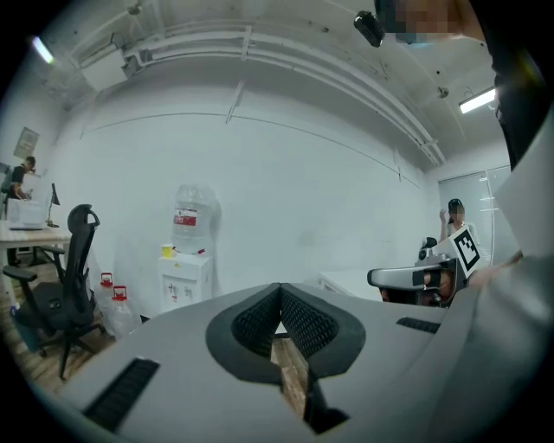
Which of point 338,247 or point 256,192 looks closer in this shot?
point 256,192

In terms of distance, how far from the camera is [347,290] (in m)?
0.704

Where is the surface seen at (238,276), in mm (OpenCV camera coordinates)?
(-327, 459, 1006)

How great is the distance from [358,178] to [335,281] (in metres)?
1.175

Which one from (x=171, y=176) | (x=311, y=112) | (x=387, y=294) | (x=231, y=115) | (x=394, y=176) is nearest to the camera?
(x=387, y=294)

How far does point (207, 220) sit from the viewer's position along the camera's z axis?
2.743 feet

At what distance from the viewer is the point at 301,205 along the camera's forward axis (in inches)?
45.56

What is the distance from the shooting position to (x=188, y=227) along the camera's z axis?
0.720 m

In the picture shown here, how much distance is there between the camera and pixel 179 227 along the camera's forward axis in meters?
0.705

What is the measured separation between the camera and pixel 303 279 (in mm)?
1129

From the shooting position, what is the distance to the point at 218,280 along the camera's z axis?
967 millimetres

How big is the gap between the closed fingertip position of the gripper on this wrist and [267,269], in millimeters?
1021

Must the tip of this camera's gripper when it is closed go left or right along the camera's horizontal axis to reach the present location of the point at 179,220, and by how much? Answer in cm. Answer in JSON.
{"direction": "left", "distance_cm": 62.5}

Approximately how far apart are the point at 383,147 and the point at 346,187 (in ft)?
4.003

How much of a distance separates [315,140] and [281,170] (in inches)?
21.61

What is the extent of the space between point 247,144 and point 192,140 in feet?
1.690

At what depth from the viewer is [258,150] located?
3.582 ft

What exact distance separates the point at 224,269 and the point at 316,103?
212.4 centimetres

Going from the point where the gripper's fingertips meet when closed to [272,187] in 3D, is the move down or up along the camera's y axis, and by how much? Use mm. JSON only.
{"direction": "up", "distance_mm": 346}

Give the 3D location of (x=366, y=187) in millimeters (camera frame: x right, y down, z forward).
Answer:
(1061, -406, 1365)

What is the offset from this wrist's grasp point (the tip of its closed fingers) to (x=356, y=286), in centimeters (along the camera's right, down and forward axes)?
(51.9, 39.1, 63.8)

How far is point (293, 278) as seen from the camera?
1110 millimetres

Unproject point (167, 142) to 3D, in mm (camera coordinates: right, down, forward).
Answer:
(-1042, -745, 898)

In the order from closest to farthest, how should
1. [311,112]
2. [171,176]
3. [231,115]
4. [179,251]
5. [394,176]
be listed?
[179,251]
[171,176]
[231,115]
[311,112]
[394,176]

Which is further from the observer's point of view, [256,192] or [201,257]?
[256,192]

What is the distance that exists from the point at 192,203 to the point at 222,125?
858mm

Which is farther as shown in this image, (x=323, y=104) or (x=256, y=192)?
(x=323, y=104)
